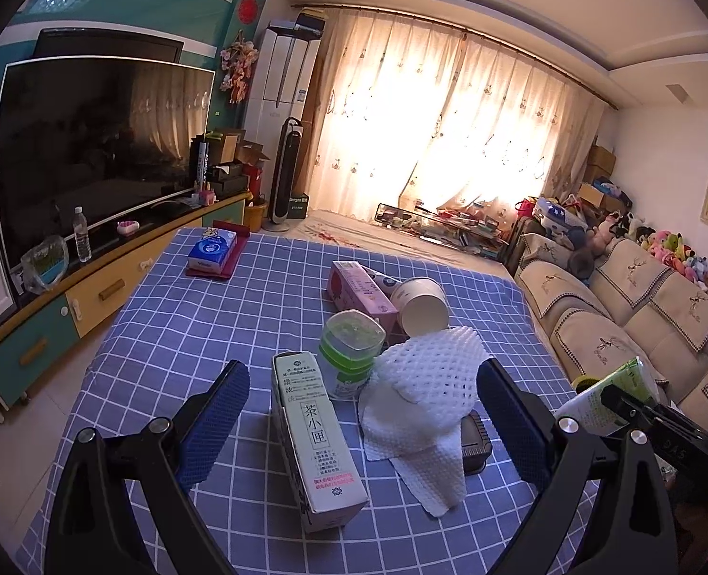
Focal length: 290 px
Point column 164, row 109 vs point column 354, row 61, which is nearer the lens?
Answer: point column 164, row 109
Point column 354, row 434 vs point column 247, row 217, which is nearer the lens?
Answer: point column 354, row 434
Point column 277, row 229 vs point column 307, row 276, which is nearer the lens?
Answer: point column 307, row 276
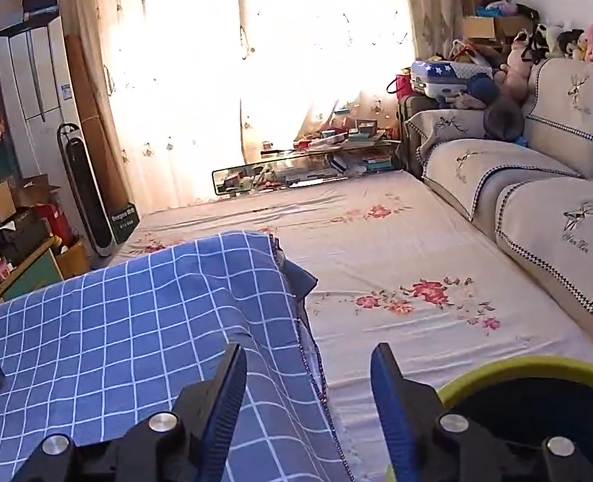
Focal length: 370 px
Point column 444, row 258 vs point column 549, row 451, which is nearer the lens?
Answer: point column 549, row 451
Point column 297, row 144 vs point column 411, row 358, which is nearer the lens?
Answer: point column 411, row 358
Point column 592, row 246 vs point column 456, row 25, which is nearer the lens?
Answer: point column 592, row 246
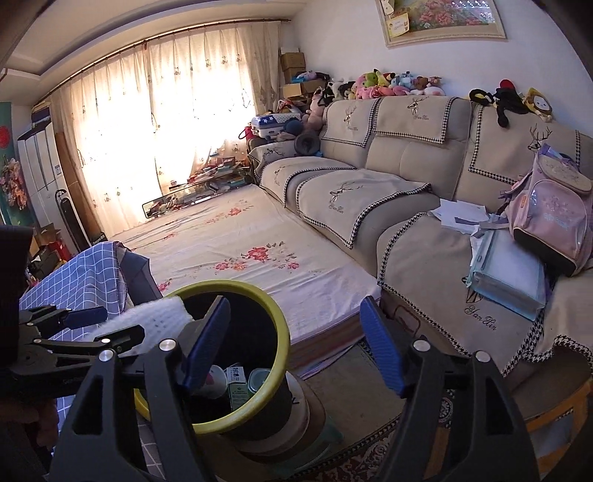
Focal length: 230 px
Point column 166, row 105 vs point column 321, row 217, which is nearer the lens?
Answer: point column 321, row 217
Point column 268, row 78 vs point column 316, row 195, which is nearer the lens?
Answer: point column 316, row 195
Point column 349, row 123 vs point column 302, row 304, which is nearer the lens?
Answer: point column 302, row 304
